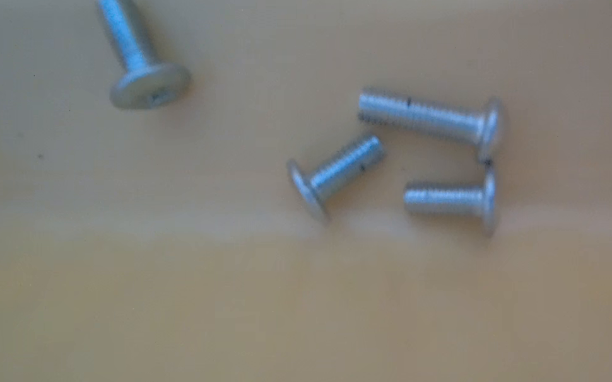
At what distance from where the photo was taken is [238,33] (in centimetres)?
7.1

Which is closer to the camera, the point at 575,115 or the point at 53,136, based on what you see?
the point at 575,115

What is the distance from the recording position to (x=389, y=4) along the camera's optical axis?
0.07 m

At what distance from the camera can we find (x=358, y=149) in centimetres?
7.0

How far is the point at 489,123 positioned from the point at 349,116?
0.02 metres

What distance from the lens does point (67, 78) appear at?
0.08 meters

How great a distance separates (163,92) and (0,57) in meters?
0.03

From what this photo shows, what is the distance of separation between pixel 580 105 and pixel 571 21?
1.2cm

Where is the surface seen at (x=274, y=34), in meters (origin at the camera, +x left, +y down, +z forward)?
(0.004, -0.023, 0.070)

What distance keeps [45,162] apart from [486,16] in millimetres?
79

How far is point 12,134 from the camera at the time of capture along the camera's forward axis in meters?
0.09

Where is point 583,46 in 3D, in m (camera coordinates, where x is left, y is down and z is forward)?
(-0.043, -0.021, 0.060)

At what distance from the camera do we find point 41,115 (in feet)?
0.27

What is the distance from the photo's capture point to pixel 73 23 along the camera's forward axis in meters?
0.08

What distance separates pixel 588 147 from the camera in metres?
0.06

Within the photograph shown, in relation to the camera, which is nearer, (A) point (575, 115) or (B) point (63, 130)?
(A) point (575, 115)

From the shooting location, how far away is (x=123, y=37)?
0.242 ft

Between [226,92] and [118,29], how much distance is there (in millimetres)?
18

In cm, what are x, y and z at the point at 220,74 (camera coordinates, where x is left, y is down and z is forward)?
(1.3, -1.8, 7.4)
